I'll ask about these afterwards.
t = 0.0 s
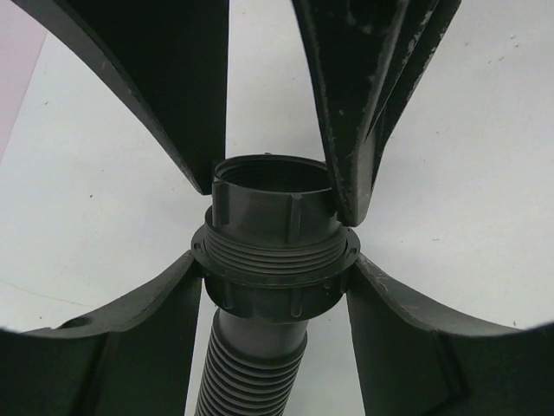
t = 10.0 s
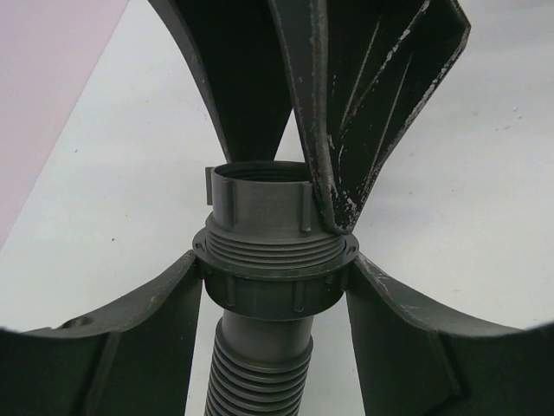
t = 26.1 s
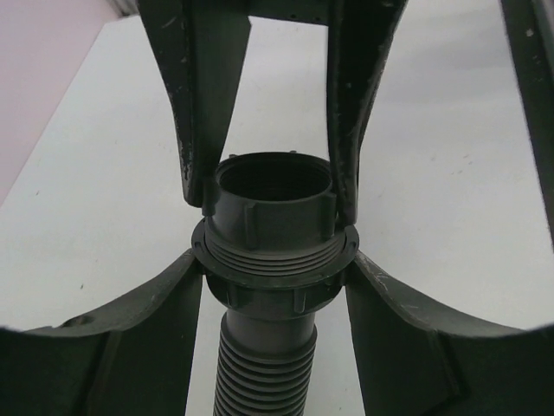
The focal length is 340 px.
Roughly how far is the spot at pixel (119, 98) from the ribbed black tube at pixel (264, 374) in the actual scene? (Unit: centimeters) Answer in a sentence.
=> The direct distance between the spot at pixel (119, 98) and the ribbed black tube at pixel (264, 374) works out to 55.2 cm.
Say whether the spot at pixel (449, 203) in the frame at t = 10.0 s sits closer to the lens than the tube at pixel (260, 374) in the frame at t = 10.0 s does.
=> no
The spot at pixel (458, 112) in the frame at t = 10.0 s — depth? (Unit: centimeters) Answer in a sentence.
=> The estimated depth of the spot at pixel (458, 112) in the frame at t = 10.0 s from the camera is 29.9 cm.
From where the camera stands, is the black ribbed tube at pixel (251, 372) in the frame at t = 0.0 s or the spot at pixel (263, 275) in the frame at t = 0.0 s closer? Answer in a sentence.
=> Looking at the black ribbed tube at pixel (251, 372) in the frame at t = 0.0 s and the spot at pixel (263, 275) in the frame at t = 0.0 s, what sits nearer the lens is the spot at pixel (263, 275) in the frame at t = 0.0 s.
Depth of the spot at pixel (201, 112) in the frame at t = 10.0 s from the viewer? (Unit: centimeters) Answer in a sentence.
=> The distance from the camera to the spot at pixel (201, 112) in the frame at t = 10.0 s comes out to 43.5 cm.
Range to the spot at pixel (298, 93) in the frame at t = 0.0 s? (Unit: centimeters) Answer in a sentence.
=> The distance from the camera to the spot at pixel (298, 93) in the frame at t = 0.0 s is 30.9 cm.
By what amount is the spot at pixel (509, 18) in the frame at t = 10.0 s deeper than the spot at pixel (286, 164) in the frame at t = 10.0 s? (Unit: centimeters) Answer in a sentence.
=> The extra depth of the spot at pixel (509, 18) in the frame at t = 10.0 s over the spot at pixel (286, 164) in the frame at t = 10.0 s is 17.1 cm.
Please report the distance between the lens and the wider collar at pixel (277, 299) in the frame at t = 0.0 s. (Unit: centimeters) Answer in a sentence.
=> The distance between the lens and the wider collar at pixel (277, 299) in the frame at t = 0.0 s is 12.0 cm.
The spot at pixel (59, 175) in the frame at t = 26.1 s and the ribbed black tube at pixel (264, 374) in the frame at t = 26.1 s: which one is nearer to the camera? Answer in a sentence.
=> Between the spot at pixel (59, 175) in the frame at t = 26.1 s and the ribbed black tube at pixel (264, 374) in the frame at t = 26.1 s, the lens is nearest to the ribbed black tube at pixel (264, 374) in the frame at t = 26.1 s.
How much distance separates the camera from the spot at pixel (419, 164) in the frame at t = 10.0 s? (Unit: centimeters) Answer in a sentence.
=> The camera sees the spot at pixel (419, 164) in the frame at t = 10.0 s at a depth of 29.2 cm.
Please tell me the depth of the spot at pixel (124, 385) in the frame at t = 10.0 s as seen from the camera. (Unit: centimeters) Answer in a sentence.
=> The depth at the spot at pixel (124, 385) in the frame at t = 10.0 s is 7.0 cm.
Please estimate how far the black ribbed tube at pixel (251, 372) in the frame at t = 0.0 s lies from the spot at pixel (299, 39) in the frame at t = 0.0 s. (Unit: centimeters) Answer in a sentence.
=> Taking depth into account, the black ribbed tube at pixel (251, 372) in the frame at t = 0.0 s and the spot at pixel (299, 39) in the frame at t = 0.0 s are 30.1 cm apart.
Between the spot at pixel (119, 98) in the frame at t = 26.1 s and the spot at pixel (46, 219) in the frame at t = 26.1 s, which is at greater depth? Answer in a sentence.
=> Depth comparison of the spot at pixel (119, 98) in the frame at t = 26.1 s and the spot at pixel (46, 219) in the frame at t = 26.1 s: the farther is the spot at pixel (119, 98) in the frame at t = 26.1 s.
